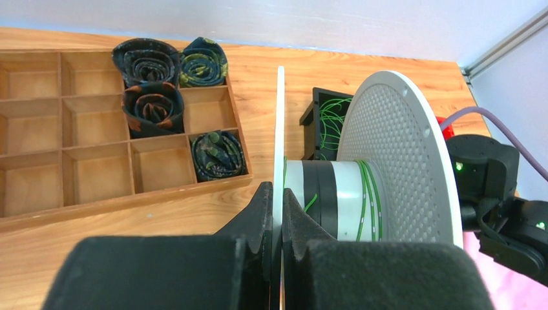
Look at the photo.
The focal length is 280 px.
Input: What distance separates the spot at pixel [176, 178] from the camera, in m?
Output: 0.45 m
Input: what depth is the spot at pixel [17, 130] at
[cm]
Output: 41 cm
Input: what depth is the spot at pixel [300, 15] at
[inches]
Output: 22 in
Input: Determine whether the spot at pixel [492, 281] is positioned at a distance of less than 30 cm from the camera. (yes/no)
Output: no
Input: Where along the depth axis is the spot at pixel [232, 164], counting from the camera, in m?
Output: 0.44 m
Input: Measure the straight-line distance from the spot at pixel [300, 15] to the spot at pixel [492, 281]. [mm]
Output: 625 mm
